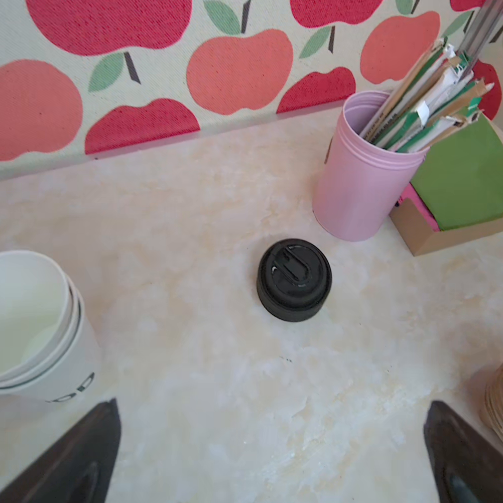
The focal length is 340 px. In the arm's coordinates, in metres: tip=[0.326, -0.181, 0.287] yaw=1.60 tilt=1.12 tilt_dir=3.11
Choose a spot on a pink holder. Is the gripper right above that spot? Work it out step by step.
Pink holder: at (366, 175)
Spot straight below the gripper: (233, 473)
Offset right in the image: about 0.128 m
Offset up in the image: about 0.253 m
Image right, in the arm's axes = (cos(yaw), sin(yaw)) = (cos(1.60), sin(1.60)) = (-0.029, 1.000)
Image up, in the arm's axes = (-sin(yaw), cos(yaw)) = (-1.000, -0.029)
Move = offset right * image right + offset up * image up = 0.128 * (-0.029, 1.000) + 0.253 * (-1.000, -0.029) = (-0.257, 0.121) m
Target = tip + move = (0.326, -0.181) + (-0.257, 0.121) = (0.069, -0.060) m
Distance to move = sqrt((-0.257)^2 + 0.121^2) = 0.284 m
Lined up (within 0.02 m)? 0.284 >= 0.02, so no
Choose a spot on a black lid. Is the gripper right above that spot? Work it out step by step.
Black lid: at (293, 269)
Spot straight below the gripper: (233, 473)
Offset right in the image: about 0.056 m
Offset up in the image: about 0.181 m
Image right, in the arm's axes = (cos(yaw), sin(yaw)) = (cos(1.60), sin(1.60)) = (-0.029, 1.000)
Image up, in the arm's axes = (-sin(yaw), cos(yaw)) = (-1.000, -0.029)
Move = offset right * image right + offset up * image up = 0.056 * (-0.029, 1.000) + 0.181 * (-1.000, -0.029) = (-0.183, 0.051) m
Target = tip + move = (0.326, -0.181) + (-0.183, 0.051) = (0.143, -0.130) m
Distance to move = sqrt((-0.183)^2 + 0.051^2) = 0.190 m
Lined up (within 0.02 m)? 0.190 >= 0.02, so no
